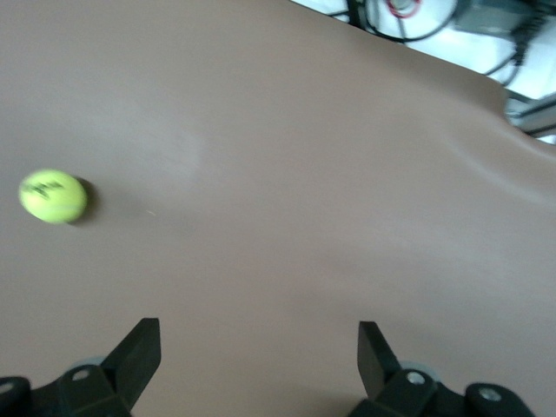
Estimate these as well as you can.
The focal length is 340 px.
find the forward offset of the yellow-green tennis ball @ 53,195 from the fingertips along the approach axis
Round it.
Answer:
Around 27 cm to go.
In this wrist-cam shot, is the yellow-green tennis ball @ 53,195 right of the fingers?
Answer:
no
